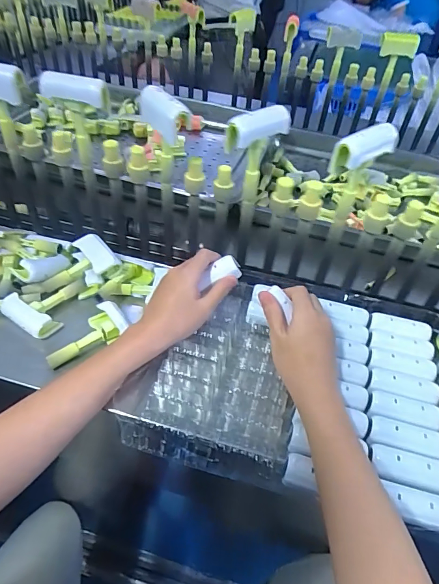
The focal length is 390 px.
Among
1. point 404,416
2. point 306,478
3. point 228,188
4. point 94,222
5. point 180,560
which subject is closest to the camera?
point 306,478

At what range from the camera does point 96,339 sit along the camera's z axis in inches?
18.99

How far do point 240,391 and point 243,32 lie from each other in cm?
74.5

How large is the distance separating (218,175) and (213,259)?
0.334 ft

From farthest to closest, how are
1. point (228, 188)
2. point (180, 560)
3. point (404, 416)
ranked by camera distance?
point (180, 560)
point (228, 188)
point (404, 416)

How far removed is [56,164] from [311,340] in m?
0.395

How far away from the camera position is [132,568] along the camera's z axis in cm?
98.1

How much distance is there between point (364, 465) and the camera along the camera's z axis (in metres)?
0.336

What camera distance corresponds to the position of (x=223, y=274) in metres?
0.492

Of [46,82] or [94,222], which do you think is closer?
[46,82]

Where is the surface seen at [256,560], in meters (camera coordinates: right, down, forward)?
(0.091, 0.666, 0.976)

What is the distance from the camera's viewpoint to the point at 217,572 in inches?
38.54

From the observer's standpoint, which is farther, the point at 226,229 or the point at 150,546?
the point at 150,546

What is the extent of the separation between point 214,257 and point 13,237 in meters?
0.289

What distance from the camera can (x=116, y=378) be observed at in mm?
424

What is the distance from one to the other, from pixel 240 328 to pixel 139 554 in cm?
79.9

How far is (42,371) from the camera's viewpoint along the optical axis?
0.466 meters

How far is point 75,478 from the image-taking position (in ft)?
2.063

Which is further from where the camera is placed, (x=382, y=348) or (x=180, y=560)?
(x=180, y=560)

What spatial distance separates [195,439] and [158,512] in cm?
74.8

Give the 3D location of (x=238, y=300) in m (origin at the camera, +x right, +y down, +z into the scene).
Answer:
(0.026, 0.012, 0.524)

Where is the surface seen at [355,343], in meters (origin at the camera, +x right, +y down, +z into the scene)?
(0.169, 0.064, 0.490)

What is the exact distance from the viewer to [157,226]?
62.7cm
